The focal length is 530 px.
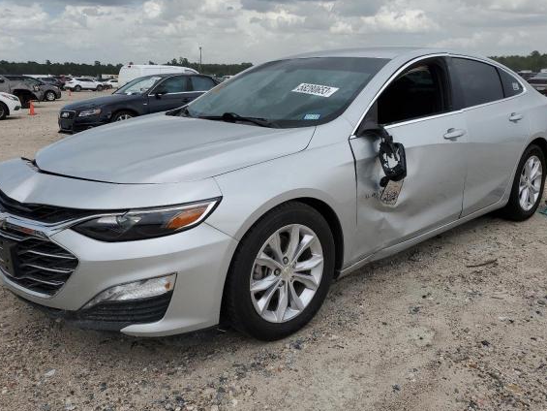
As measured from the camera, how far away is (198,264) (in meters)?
2.48

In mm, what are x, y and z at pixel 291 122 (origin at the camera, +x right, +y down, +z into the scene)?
(112, -505, 3255)

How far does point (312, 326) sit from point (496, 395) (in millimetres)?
1051

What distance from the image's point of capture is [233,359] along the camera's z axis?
2.84m

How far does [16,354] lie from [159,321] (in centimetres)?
95

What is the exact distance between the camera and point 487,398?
8.24ft

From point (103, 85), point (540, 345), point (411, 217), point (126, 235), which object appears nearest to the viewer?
point (126, 235)

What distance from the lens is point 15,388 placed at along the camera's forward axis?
2.59m

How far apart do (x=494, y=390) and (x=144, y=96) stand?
9.65m

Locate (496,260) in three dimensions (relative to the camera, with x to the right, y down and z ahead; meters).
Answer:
(1.73, 0.42, 4.18)

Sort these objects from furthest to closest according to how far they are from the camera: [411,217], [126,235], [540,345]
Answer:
[411,217], [540,345], [126,235]

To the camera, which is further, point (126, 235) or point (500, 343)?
point (500, 343)

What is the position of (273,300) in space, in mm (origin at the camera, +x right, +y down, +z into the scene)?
(0, 526, 2956)

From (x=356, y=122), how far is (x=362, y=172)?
31 centimetres

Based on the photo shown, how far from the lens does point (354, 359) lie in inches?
112

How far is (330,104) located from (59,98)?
110 feet

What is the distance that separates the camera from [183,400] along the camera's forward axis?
2.50m

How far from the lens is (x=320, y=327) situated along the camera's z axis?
10.4 ft

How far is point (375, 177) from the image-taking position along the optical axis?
10.7 feet

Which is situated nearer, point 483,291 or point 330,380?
point 330,380

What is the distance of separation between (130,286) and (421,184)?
2.07 metres

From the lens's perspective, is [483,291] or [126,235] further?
[483,291]

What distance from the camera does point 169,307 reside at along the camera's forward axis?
2.51m
